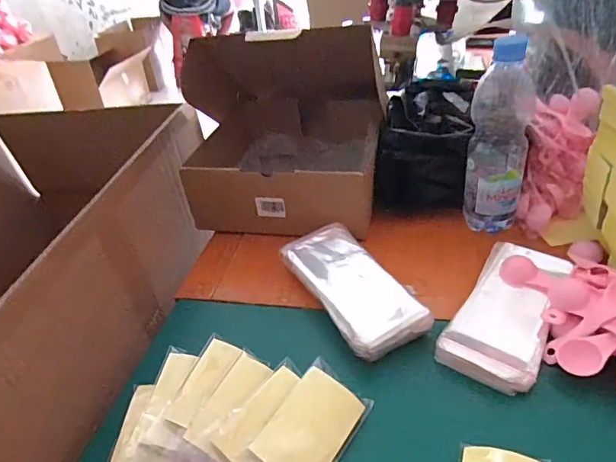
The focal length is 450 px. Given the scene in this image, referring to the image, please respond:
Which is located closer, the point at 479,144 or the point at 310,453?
the point at 310,453

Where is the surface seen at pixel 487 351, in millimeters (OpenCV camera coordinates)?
(171, 115, 427)

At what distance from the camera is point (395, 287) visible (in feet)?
1.57

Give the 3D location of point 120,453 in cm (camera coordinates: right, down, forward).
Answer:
(-15.8, 18.8, 37.6)

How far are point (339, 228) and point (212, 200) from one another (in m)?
0.19

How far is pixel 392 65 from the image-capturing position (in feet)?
2.56

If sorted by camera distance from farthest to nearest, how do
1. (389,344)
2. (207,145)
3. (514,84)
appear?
1. (207,145)
2. (514,84)
3. (389,344)

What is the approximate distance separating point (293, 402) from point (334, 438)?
0.04 m

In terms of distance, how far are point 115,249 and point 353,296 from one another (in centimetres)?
27.3

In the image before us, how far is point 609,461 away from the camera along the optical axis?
37.0 centimetres

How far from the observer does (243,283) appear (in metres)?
0.56

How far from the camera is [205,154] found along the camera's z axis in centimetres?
70.2

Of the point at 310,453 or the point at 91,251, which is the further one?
the point at 91,251

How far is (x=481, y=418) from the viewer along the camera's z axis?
1.388 feet

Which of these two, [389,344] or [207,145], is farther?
[207,145]

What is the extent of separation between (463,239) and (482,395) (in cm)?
22.5

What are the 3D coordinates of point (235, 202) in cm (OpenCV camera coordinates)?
(-10.4, -4.1, 63.8)

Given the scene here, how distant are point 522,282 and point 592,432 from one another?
154 mm

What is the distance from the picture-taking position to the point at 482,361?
0.42 metres

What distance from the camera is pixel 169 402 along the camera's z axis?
1.293ft

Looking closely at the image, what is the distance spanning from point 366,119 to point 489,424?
490 mm

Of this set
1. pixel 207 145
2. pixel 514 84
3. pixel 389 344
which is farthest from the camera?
pixel 207 145

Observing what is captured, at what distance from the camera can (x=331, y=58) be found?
682 mm
